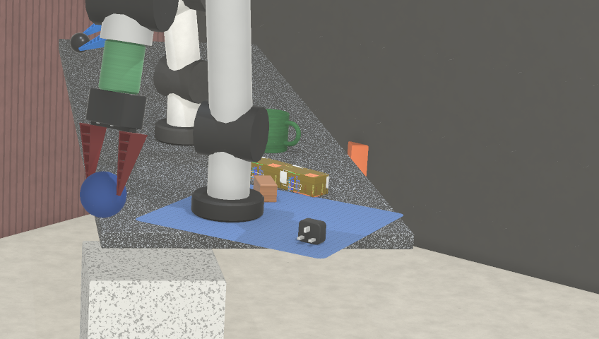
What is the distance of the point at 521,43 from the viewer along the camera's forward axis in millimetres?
5707

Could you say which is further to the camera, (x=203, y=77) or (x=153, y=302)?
(x=153, y=302)

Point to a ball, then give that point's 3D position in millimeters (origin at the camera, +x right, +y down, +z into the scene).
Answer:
(78, 42), at (-426, -246, 3220)

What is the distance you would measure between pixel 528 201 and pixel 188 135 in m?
2.545

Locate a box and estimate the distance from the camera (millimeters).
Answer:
(292, 176), 3169 millimeters

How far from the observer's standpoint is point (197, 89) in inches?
136.40

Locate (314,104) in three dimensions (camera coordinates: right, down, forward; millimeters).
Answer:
(57, -245, 6270)

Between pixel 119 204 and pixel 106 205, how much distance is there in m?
0.022

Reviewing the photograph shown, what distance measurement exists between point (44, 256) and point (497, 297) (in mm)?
1553

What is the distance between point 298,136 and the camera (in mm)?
3452

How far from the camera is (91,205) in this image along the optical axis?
8.009 ft

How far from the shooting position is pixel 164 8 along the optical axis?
243.7cm

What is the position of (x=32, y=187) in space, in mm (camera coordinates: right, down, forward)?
(-956, 65, 5988)

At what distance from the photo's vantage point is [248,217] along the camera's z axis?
295.8cm

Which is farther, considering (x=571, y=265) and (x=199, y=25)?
(x=199, y=25)

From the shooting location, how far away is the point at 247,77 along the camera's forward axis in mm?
2905

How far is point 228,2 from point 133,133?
49.3 cm

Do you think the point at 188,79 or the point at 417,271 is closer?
the point at 188,79

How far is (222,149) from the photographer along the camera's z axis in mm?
2938
